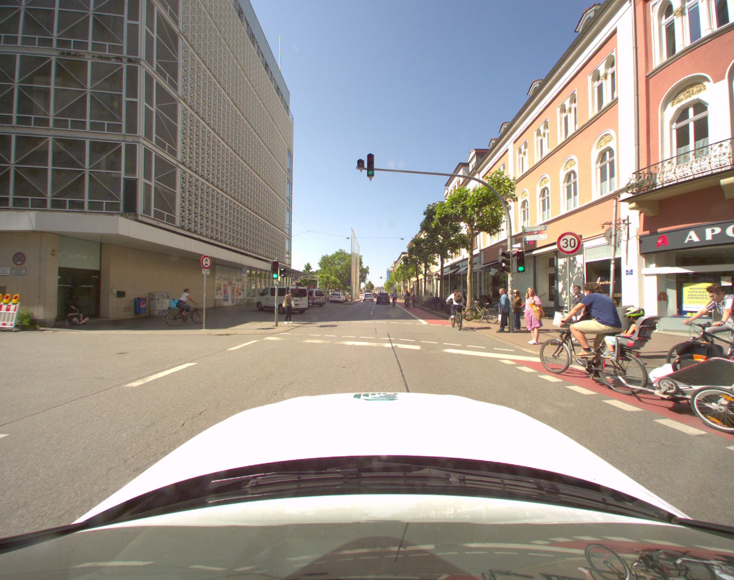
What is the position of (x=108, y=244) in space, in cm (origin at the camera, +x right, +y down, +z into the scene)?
(-1346, -220, 1404)

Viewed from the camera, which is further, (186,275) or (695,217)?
(186,275)

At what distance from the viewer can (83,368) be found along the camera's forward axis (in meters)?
5.80

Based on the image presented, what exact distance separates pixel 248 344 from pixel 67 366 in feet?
12.3

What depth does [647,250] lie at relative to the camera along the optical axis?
1050 centimetres

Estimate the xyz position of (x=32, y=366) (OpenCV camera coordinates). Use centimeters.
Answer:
(-728, 165, 588)

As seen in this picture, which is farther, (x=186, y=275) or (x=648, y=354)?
(x=186, y=275)

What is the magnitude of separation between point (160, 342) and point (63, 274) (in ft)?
27.2

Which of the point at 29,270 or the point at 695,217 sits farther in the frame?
the point at 29,270

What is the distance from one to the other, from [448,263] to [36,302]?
37.8 metres

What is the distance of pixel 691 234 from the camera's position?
30.5 ft

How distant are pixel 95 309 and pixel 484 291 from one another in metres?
28.6

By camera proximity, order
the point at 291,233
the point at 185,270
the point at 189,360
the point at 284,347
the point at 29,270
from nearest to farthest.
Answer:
the point at 189,360
the point at 284,347
the point at 29,270
the point at 185,270
the point at 291,233

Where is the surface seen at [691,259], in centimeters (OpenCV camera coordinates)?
(1449, -131, 1247)

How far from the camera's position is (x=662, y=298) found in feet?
34.5

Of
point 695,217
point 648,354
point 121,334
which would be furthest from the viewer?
point 121,334

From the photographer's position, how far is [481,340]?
904cm

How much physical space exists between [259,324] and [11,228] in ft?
33.6

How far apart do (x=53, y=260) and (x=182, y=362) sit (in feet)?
36.3

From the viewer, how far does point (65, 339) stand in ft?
30.5

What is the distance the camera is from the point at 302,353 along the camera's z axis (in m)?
6.89

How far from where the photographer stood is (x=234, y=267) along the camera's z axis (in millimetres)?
26033

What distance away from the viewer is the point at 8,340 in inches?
357
